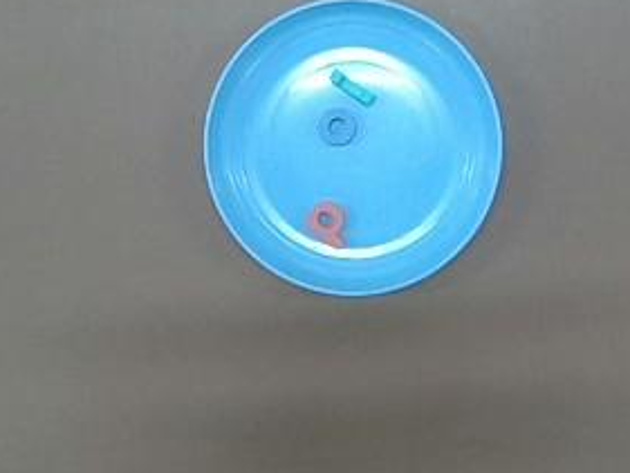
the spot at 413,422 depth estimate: 62.5 centimeters.
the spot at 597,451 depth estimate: 61.8 centimeters.
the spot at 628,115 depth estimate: 58.3 centimeters.
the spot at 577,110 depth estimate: 58.5 centimeters.
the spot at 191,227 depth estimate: 61.6 centimeters.
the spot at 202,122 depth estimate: 60.4 centimeters.
